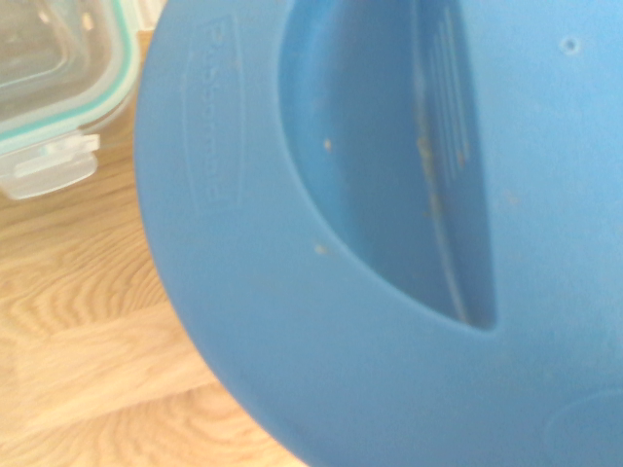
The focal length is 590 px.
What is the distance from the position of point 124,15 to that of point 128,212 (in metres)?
0.112

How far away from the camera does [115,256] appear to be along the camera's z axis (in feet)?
1.123

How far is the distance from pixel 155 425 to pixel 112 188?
138 mm

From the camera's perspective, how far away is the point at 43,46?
0.999ft

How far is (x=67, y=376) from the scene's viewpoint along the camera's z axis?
1.077 feet

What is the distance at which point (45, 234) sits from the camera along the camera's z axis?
1.137ft

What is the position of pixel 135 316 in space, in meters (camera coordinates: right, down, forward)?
(-0.100, 0.050, 0.334)

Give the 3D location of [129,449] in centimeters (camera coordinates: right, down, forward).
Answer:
(-9.8, 11.9, 31.8)

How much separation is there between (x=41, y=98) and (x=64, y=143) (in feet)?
0.084

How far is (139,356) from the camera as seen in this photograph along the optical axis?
12.97 inches

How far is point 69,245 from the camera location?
345 millimetres

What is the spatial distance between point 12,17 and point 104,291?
0.154m

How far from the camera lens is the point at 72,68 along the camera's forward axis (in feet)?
0.964

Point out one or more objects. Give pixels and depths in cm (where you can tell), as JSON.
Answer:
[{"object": "teal-rimmed box", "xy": [49, 89], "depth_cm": 29.5}, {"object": "blue lid", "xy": [341, 243]}]

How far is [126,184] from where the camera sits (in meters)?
0.351
